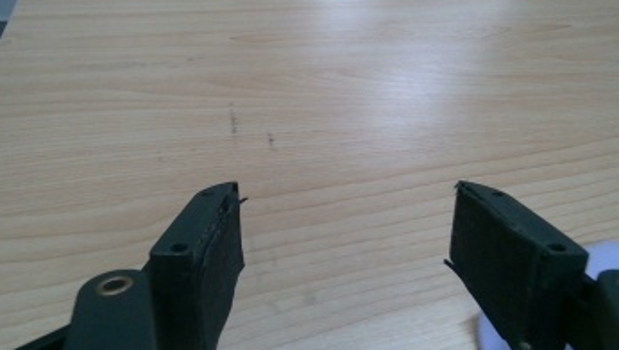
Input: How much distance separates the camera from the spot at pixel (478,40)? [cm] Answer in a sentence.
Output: The spot at pixel (478,40) appears at a camera distance of 34.2 cm.
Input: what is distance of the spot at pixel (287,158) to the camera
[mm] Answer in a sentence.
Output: Seen from the camera, the spot at pixel (287,158) lies at a depth of 223 mm.
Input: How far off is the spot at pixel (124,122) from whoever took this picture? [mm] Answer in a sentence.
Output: Relative to the camera, the spot at pixel (124,122) sits at a depth of 229 mm.
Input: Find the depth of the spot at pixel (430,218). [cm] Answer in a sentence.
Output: From the lens, the spot at pixel (430,218) is about 20.4 cm away.
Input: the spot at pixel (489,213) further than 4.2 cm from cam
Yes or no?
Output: Yes.
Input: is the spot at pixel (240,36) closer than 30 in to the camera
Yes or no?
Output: Yes.
